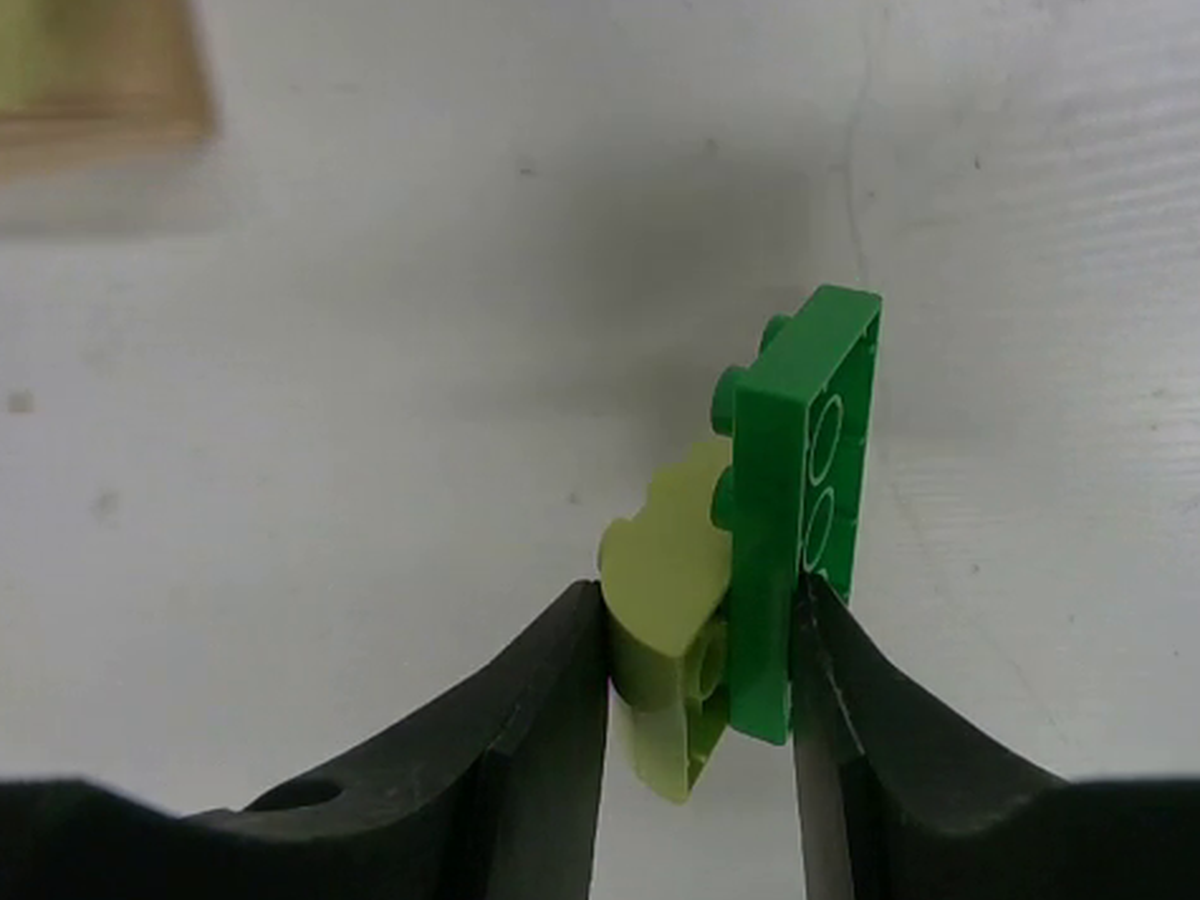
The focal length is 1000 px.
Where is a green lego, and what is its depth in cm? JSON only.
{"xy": [792, 413], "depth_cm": 11.9}
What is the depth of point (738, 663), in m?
0.14
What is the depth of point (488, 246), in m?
0.18
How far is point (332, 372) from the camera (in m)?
0.20
